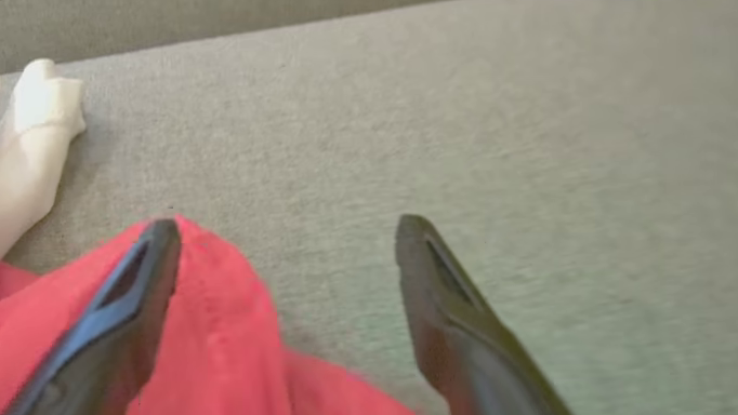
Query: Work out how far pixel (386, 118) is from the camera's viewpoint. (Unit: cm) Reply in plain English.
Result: The distance from the camera to pixel (386, 118) is 20.0 cm.
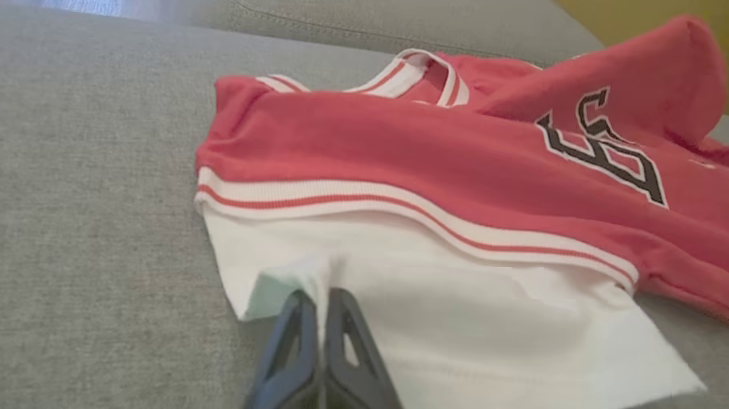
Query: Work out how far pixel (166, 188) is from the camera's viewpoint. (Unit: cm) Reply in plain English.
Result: The distance from the camera to pixel (166, 188) is 16.8 cm.
